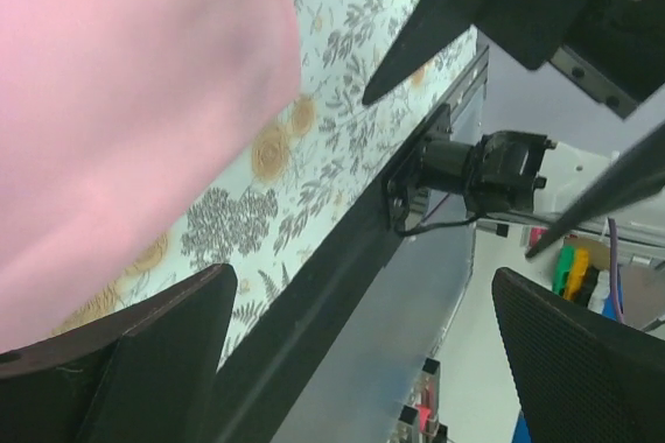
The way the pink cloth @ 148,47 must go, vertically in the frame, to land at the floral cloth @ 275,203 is down.
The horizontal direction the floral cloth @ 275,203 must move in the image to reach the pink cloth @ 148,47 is left.
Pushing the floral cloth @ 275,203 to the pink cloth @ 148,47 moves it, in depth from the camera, closer
